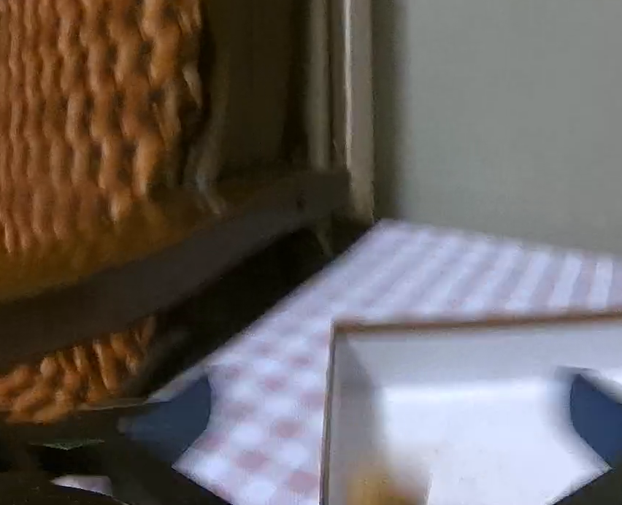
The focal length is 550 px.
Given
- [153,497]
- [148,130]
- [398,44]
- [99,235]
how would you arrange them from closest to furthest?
[153,497] → [99,235] → [148,130] → [398,44]

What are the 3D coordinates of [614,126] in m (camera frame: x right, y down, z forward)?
(0.288, -0.122, 0.456)

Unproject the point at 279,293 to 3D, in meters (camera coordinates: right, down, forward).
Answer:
(-0.029, 0.037, 0.503)

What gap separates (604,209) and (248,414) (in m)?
0.40

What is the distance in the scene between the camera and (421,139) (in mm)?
579

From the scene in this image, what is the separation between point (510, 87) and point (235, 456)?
1.425 ft

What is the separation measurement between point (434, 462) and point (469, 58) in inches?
16.57

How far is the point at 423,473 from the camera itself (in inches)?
9.34

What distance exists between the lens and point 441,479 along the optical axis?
231 millimetres

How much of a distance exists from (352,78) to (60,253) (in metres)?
0.34

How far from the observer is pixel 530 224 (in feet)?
1.76

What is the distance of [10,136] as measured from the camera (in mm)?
643

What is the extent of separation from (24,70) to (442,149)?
55.2cm

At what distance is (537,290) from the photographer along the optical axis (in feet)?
1.34

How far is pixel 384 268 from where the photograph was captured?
46.8cm

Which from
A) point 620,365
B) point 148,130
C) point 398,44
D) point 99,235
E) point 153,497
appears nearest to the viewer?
point 153,497

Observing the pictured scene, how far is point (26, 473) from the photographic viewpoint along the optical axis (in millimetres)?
72

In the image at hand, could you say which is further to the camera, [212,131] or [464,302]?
[212,131]

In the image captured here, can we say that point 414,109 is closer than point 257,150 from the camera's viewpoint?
No

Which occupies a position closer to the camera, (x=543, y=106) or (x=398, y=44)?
(x=543, y=106)

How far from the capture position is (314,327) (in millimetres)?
383

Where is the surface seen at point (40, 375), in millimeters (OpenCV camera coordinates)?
(-344, 152, 615)

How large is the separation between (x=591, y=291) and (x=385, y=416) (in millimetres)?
227
